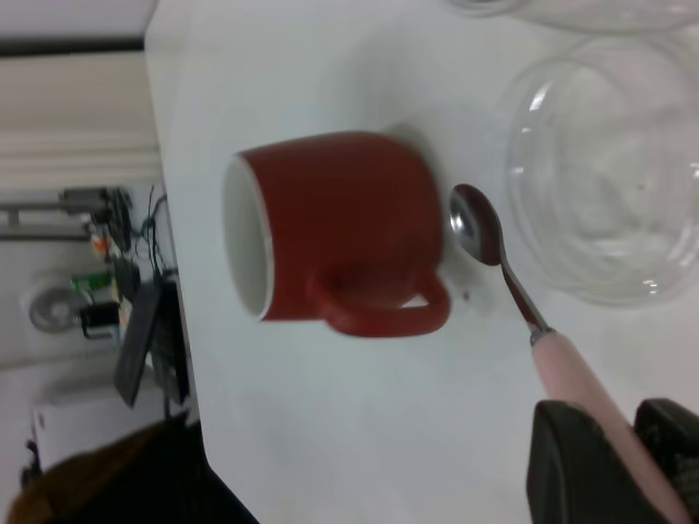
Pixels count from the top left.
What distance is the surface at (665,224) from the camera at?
20.7 cm.
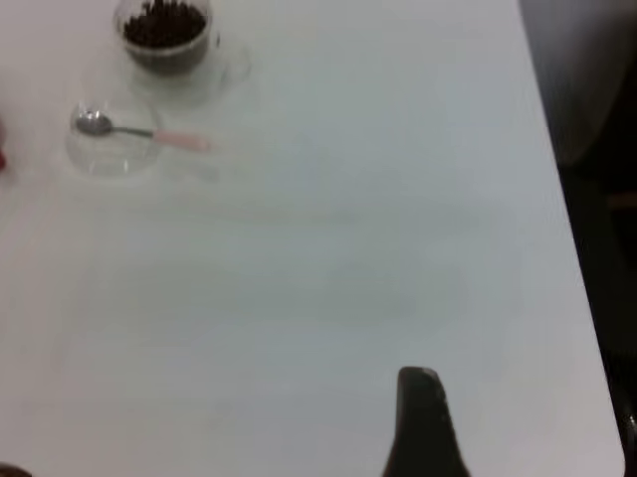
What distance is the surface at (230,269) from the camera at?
50.0 cm.
